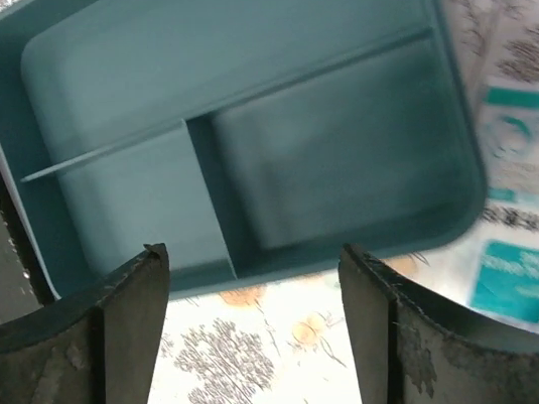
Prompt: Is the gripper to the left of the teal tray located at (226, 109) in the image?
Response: no

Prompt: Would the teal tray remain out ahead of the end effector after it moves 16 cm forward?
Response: no

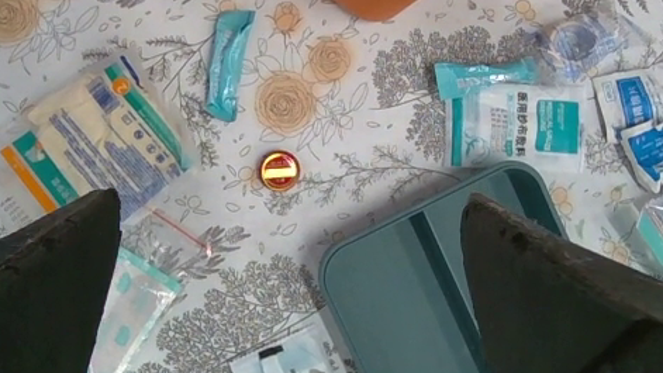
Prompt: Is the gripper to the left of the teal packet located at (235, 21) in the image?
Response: no

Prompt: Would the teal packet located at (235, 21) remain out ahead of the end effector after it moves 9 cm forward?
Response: yes

